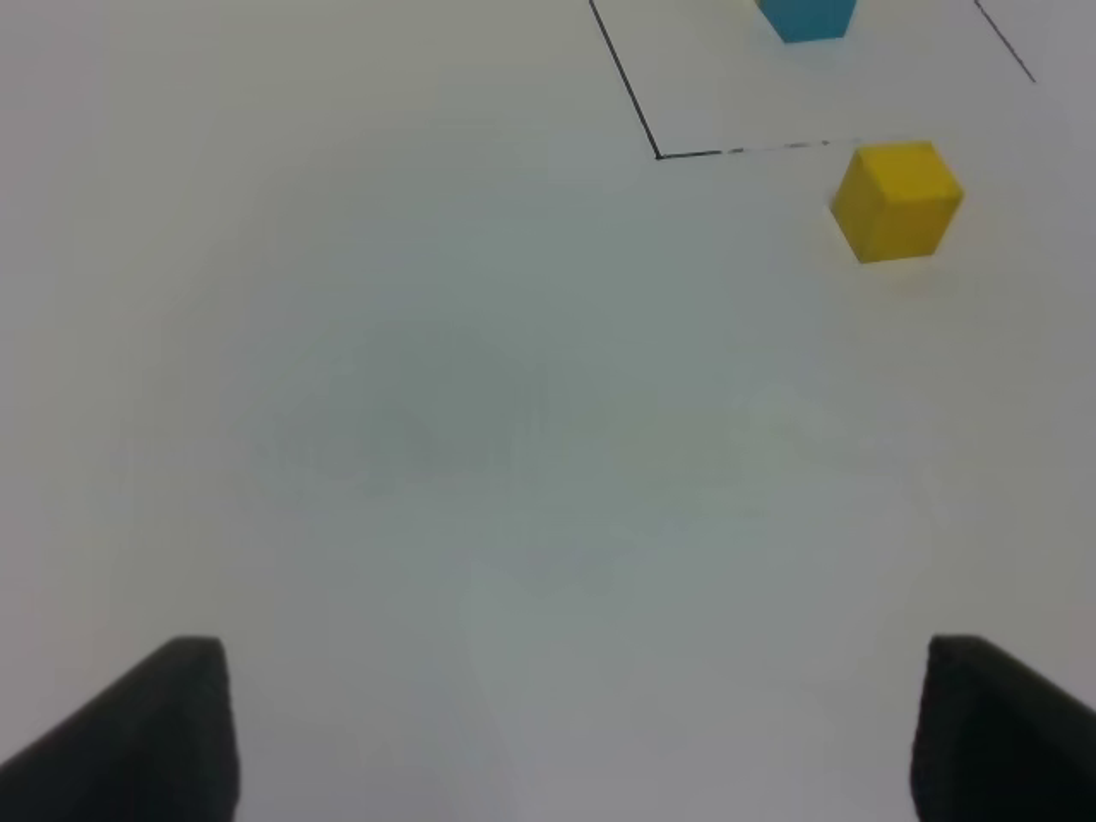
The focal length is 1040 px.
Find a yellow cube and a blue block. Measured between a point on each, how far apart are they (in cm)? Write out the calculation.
Yellow cube: at (896, 204), depth ≈ 47.8 cm
Blue block: at (793, 29), depth ≈ 61.1 cm
Offset across the image ≈ 12.8 cm
Depth offset = 61.1 - 47.8 = 13.3 cm
Total distance = sqrt(offset across the image^2 + depth offset^2) = sqrt(12.8^2 + 13.3^2) = 18.5 cm
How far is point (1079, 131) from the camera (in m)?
0.58
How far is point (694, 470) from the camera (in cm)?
42.3
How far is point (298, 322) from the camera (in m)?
0.45
